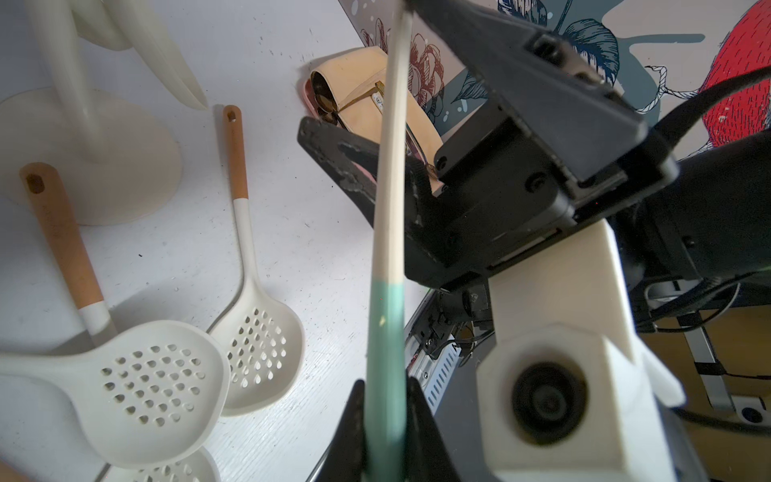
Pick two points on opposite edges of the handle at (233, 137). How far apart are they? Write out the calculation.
Actual size ≈ 12.0 cm
Edge pixels: (231, 104), (239, 198)
Apparent size = √((239 - 231)² + (198 - 104)²) = 94 px
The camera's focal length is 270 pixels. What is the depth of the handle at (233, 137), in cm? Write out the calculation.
Distance from the camera = focal length × actual size / apparent size = 270 × 12.0 / 94 = 34.5 cm
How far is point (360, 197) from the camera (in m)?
0.116
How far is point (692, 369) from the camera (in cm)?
55.2
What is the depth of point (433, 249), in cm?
12.8
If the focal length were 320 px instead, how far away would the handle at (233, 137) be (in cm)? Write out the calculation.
Distance from the camera = focal length × actual size / apparent size = 320 × 12.0 / 94 = 40.9 cm
